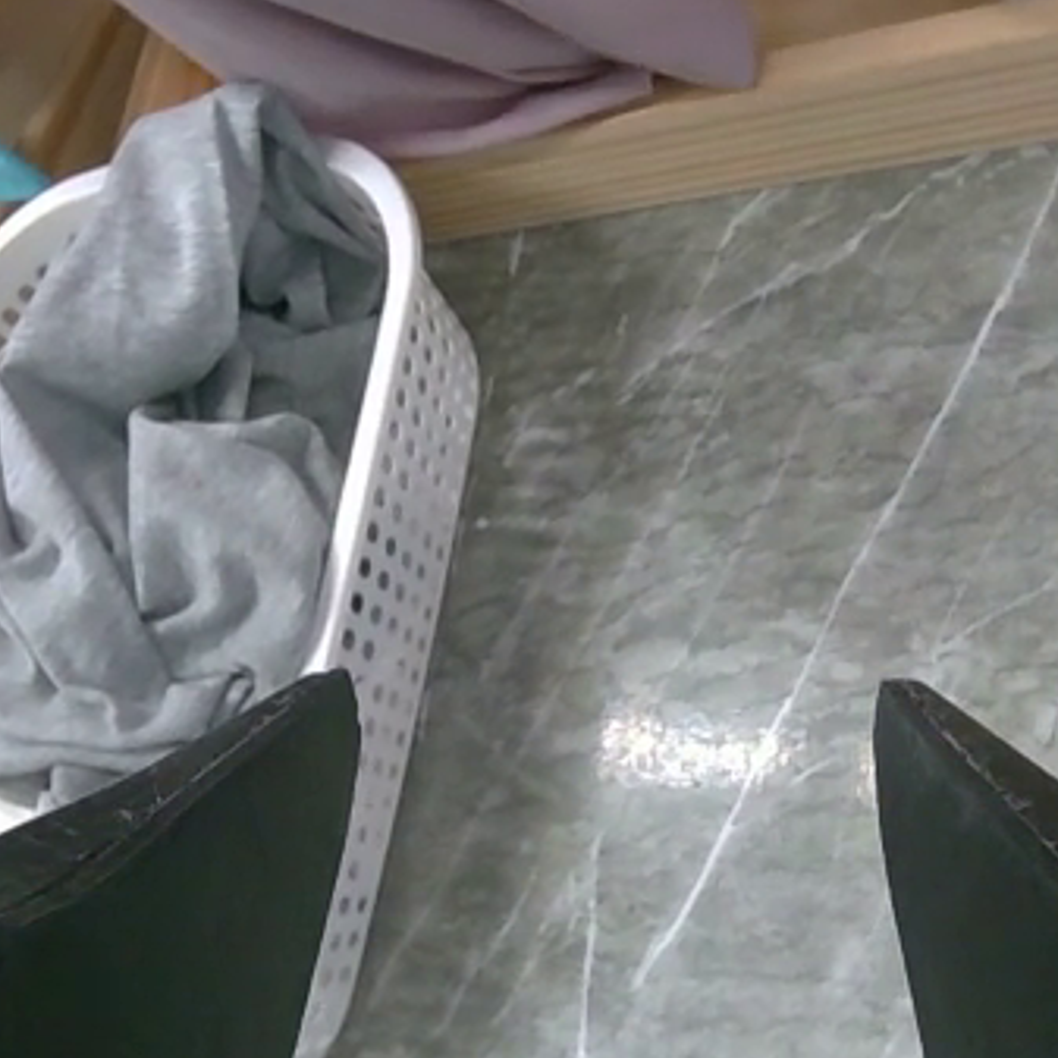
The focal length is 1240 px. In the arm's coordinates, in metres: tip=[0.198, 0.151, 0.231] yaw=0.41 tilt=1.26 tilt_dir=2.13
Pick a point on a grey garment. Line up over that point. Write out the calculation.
Grey garment: at (149, 494)
Going straight down, the gripper lands at: (988, 885)
Gap right in the picture ≈ -0.211 m
Gap up in the picture ≈ 0.110 m
Picture right, in the arm's axes = (cos(yaw), sin(yaw)) = (cos(0.41), sin(0.41)) = (0.917, 0.399)
Picture up, in the arm's axes = (-sin(yaw), cos(yaw)) = (-0.399, 0.917)
Move = gap right · picture right + gap up · picture up = -0.211 · (0.917, 0.399) + 0.110 · (-0.399, 0.917) = (-0.237, 0.017) m
New position = tip + move = (0.198, 0.151) + (-0.237, 0.017) = (-0.039, 0.168) m
Distance to move = √((-0.237)² + 0.017²) = 0.238 m
Lined up before moving (within 0.02 m)? 0.238 ≥ 0.02, so no
